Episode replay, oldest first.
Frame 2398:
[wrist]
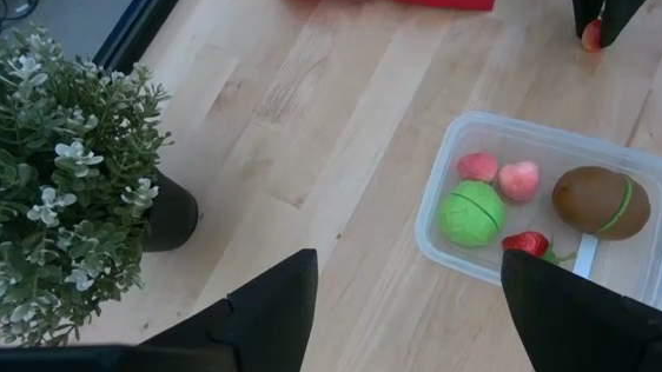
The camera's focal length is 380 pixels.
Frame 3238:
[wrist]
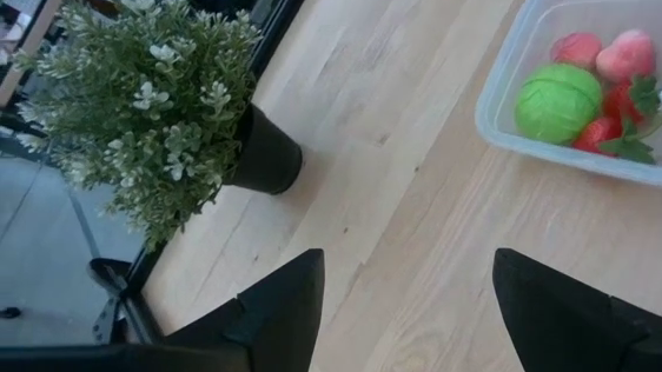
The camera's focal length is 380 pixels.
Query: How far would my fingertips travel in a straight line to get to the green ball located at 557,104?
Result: 6.8 inches
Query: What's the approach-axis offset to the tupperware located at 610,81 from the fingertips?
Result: 6.2 inches
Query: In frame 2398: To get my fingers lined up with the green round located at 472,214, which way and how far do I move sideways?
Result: 2.4 inches right
